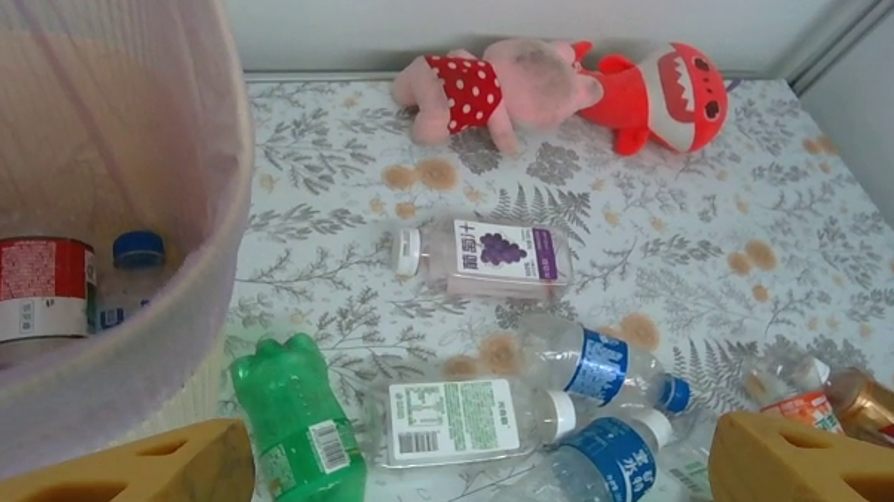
If someone accidentally deleted half the image and the part of the pink bin at (178, 168) vanished, which half went, right or left?
a: left
b: right
Answer:
a: left
From the camera's view, does the red-labelled bottle at (42, 287) add to the count of things on the gripper's right side?
a: no
b: yes
Answer:
a: no
